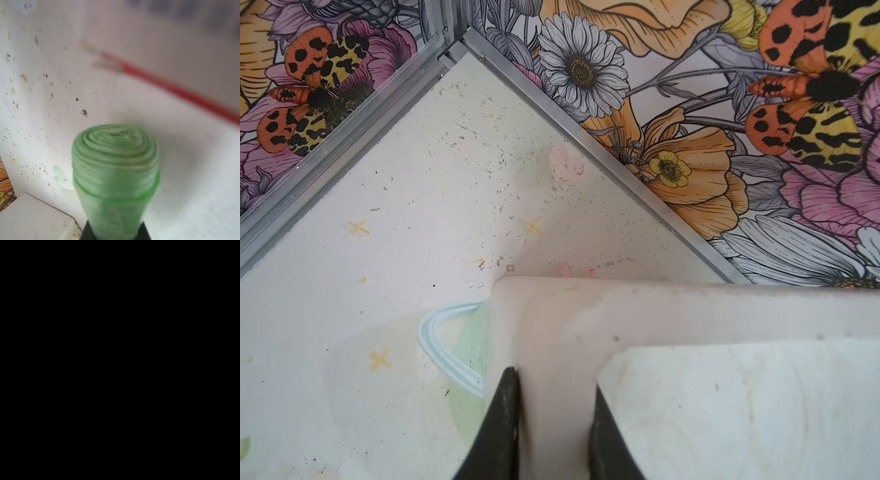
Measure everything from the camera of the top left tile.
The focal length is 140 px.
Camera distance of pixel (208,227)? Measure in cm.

7.9 cm

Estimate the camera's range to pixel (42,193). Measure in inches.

8.4 in

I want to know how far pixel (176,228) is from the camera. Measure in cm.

9.3 cm

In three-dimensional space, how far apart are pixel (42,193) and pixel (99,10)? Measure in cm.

24.8 cm

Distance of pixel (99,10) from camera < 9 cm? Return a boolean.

True

